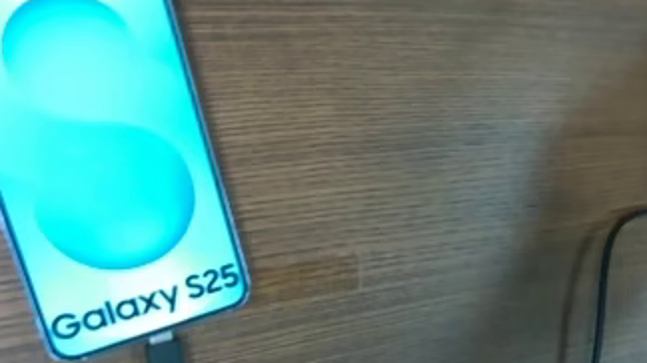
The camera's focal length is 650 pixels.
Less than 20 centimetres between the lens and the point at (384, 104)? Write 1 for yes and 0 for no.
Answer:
0
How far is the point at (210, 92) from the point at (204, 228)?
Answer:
5.1 centimetres
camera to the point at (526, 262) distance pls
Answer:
30.7 centimetres
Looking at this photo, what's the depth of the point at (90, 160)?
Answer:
23.8 centimetres
